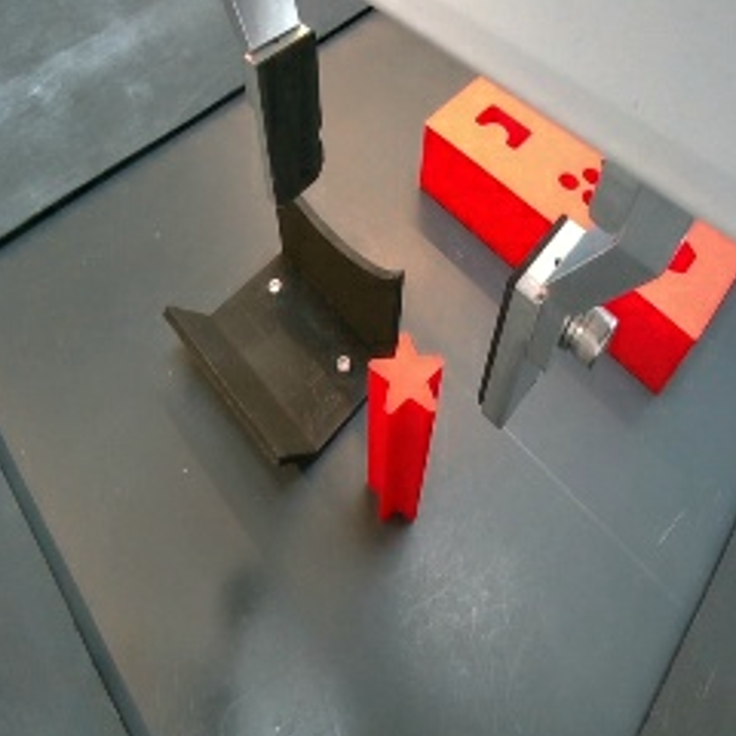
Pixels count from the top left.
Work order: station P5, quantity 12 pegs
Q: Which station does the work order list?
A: P5
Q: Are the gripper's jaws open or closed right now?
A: Open
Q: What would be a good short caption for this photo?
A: Gripper above a red star-shaped peg
Q: how far apart the fixture located at x=289, y=357 and the spot at x=599, y=449
In inches, please. Round it. Format: JSON
A: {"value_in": 8}
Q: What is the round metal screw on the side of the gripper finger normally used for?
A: Fastening parts together
Q: What distance separates the spot at x=486, y=578 from the camera? In inches, please. Round it. Format: JSON
A: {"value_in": 11}
Q: Determine whether the fixture located at x=289, y=357 or the spot at x=479, y=663 is closer to the camera. Format: JSON
A: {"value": "spot at x=479, y=663"}
